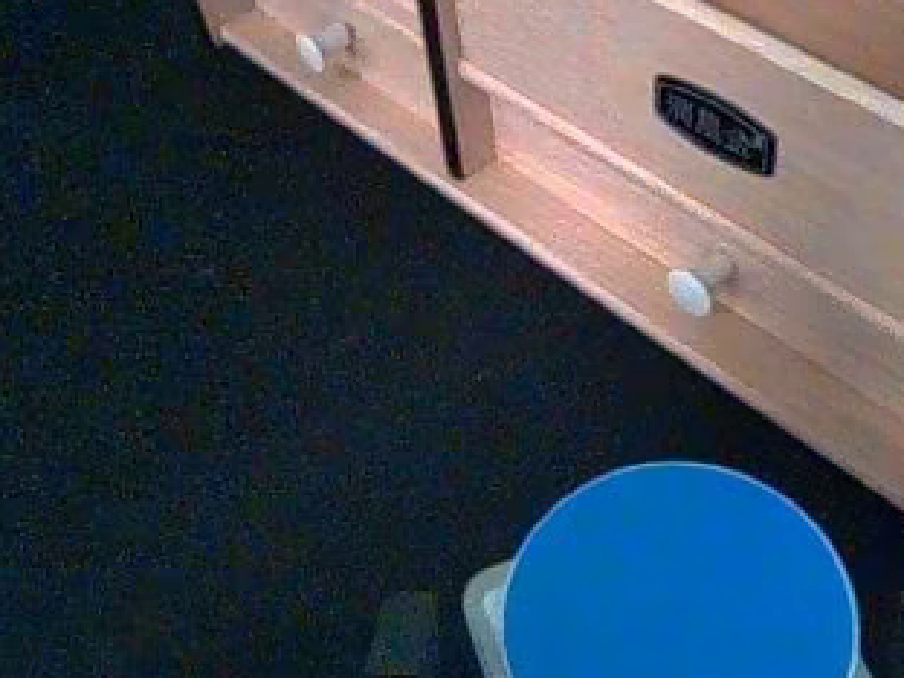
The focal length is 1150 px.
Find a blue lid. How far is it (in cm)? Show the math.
Position in the image: (618, 572)
Edges: (505, 631), (856, 631)
Span in pixels = 856 - 505 = 351 px
True span ≈ 5.0 cm
Distance = focal length · true span / span in pixels = 1150 · 5.0 / 351 = 16.4 cm
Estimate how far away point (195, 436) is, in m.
0.26
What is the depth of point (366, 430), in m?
0.26
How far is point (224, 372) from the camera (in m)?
0.27
